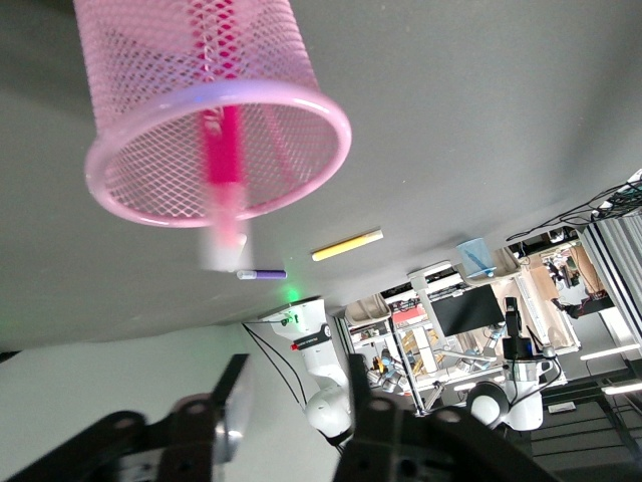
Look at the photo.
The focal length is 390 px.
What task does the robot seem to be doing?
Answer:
It seems to be putting markers into a mesh holder.
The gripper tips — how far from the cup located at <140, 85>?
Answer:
13 cm
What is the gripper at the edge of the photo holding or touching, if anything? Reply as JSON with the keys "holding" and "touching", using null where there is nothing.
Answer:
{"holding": null, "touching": null}
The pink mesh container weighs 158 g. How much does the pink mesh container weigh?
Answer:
158 g
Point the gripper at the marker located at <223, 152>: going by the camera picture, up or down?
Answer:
up
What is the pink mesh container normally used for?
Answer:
It is normally used for holding pens, markers and similar desk items.
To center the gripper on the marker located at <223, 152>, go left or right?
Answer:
left
